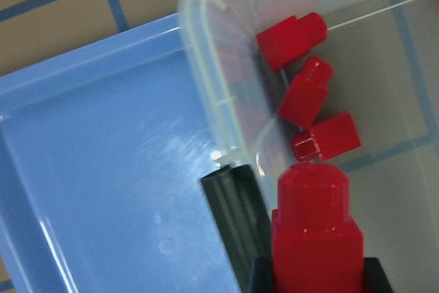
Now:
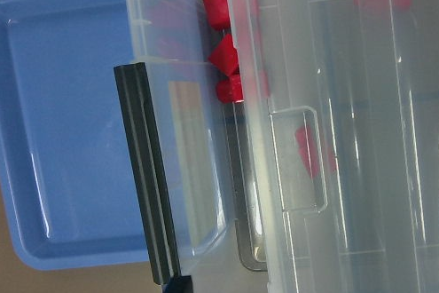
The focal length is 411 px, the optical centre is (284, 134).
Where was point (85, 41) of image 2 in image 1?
[106, 121]
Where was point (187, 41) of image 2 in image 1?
[259, 100]
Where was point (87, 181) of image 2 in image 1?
out of view
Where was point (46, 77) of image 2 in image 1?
[64, 177]
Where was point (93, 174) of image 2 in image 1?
[149, 285]
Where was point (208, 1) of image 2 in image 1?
[263, 37]
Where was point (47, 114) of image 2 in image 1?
[74, 222]
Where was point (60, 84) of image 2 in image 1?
[84, 182]
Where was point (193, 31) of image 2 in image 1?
[258, 84]
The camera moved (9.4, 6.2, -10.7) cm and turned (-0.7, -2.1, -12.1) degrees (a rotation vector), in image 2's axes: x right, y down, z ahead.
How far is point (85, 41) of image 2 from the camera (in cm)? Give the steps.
Match in image 1: (106, 121)
Lens distortion: small
With the camera's turn undone = (106, 121) rotated by (0.7, 2.1, 12.1) degrees = (130, 81)
Parallax in x = 130 - 85 = 45 px
Pixels from centre = 130 - 284 = -154 px
Depth = (focal length · move right - pixels from centre · move ahead) / parallax = (411 · 9.4 - (-154) · (-10.7)) / 45 = (3863.4 - 1647.8) / 45 = 2215.6 / 45 = 49.2 cm
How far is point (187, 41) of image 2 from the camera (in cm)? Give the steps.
Match in image 1: (259, 100)
Lens distortion: small
With the camera's turn undone = (259, 100) rotated by (0.7, 2.1, 12.1) degrees = (282, 92)
Parallax in x = 282 - 187 = 95 px
Pixels from centre = 282 - 284 = -2 px
Depth = (focal length · move right - pixels from centre · move ahead) / parallax = (411 · 9.4 - (-2) · (-10.7)) / 95 = (3863.4 - 21.4) / 95 = 3842 / 95 = 40.4 cm
